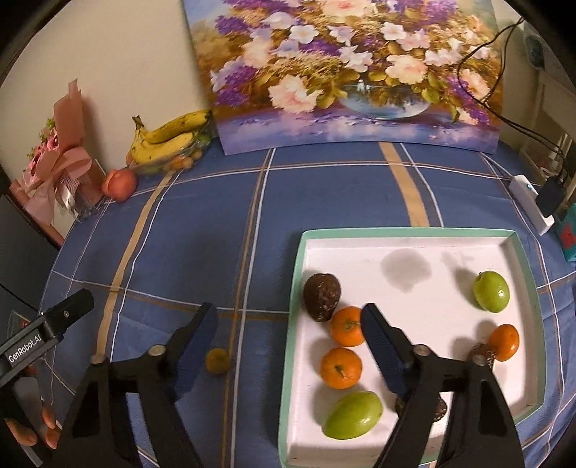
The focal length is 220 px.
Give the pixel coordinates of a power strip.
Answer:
(529, 201)

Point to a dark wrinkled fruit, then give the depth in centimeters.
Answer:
(322, 295), 18.7 centimeters

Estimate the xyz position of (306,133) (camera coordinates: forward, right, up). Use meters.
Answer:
(0.351, 0.034, 0.201)

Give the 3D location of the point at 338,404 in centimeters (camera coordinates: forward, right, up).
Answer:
(13.7, 4.0, -12.1)

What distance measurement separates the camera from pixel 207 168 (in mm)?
384

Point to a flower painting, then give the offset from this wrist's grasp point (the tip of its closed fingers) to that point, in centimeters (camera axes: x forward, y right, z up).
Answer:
(345, 72), offset (13.3, 9.2, 31.6)

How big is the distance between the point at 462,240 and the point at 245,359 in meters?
0.276

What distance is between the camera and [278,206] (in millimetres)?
289

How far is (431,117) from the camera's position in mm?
283

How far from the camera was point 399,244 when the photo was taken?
0.223 metres

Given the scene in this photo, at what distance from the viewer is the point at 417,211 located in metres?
0.241

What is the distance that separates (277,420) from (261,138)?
0.414 m

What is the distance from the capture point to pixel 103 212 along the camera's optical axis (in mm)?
410

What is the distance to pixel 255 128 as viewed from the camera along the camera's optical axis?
35.2 cm

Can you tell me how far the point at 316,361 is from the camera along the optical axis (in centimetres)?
18.0

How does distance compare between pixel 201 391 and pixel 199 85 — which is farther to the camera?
pixel 199 85

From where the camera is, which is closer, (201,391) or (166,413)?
(166,413)

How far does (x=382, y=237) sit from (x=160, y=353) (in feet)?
0.720

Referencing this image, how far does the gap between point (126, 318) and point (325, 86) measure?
46.3cm

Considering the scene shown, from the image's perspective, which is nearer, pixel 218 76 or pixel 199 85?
pixel 218 76

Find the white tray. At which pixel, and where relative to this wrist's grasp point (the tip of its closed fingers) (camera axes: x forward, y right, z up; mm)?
(295, 324), offset (56, 6, -31)
